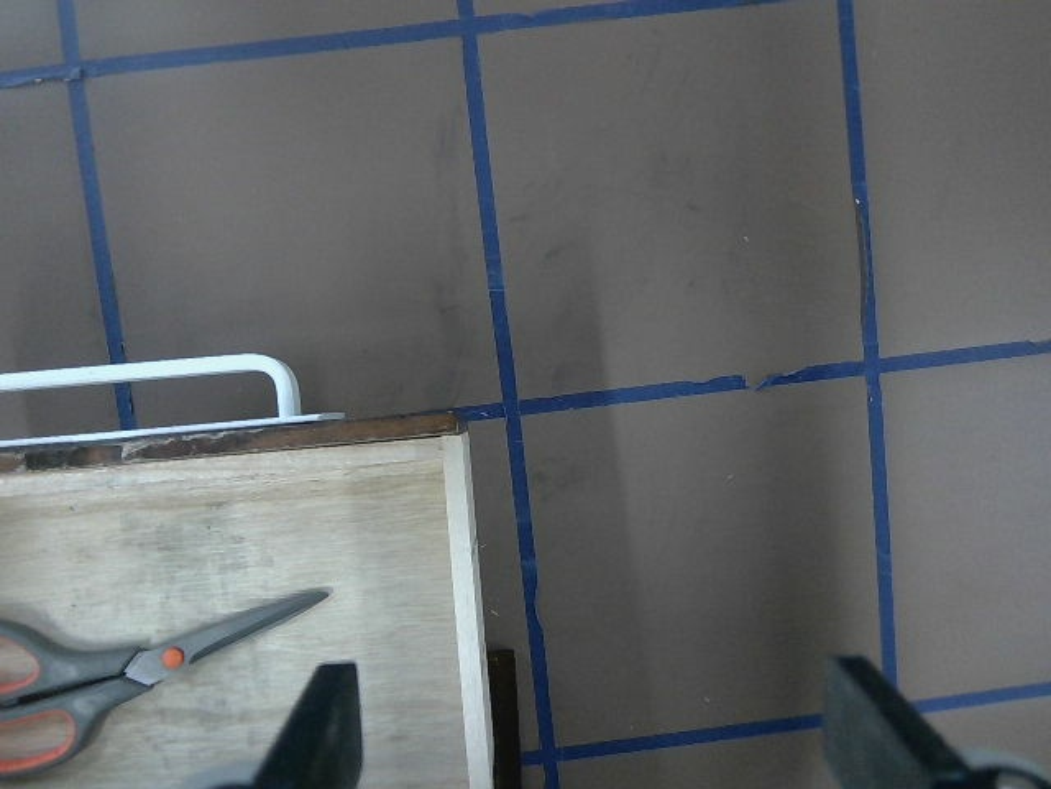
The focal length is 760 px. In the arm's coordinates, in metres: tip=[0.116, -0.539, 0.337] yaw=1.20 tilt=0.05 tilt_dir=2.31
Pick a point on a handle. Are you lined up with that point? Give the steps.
Handle: at (45, 732)
Going straight down, the gripper lands at: (536, 460)
Error right in the picture ≈ -0.239 m
Error up in the picture ≈ -0.107 m
Picture right, in the arm's axes = (cos(yaw), sin(yaw)) = (cos(1.20), sin(1.20)) = (0.362, 0.932)
Picture up, in the arm's axes = (-sin(yaw), cos(yaw)) = (-0.932, 0.362)
Move = error right × picture right + error up × picture up = -0.239 × (0.362, 0.932) + (-0.107) × (-0.932, 0.362) = (0.013, -0.261) m
Target = tip + move = (0.116, -0.539) + (0.013, -0.261) = (0.129, -0.800) m
Length of the move = √(0.013² + (-0.261)²) = 0.261 m
Lined up (within 0.02 m)? 0.261 ≥ 0.02, so no
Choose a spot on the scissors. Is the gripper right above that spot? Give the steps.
Scissors: at (59, 691)
Going straight down, the gripper lands at: (536, 460)
Error right in the picture ≈ -0.234 m
Error up in the picture ≈ -0.089 m
Picture right, in the arm's axes = (cos(yaw), sin(yaw)) = (cos(1.20), sin(1.20)) = (0.362, 0.932)
Picture up, in the arm's axes = (-sin(yaw), cos(yaw)) = (-0.932, 0.362)
Move = error right × picture right + error up × picture up = -0.234 × (0.362, 0.932) + (-0.089) × (-0.932, 0.362) = (-0.002, -0.250) m
Target = tip + move = (0.116, -0.539) + (-0.002, -0.250) = (0.114, -0.789) m
Length of the move = √((-0.002)² + (-0.250)²) = 0.250 m
Lined up (within 0.02 m)? 0.250 ≥ 0.02, so no
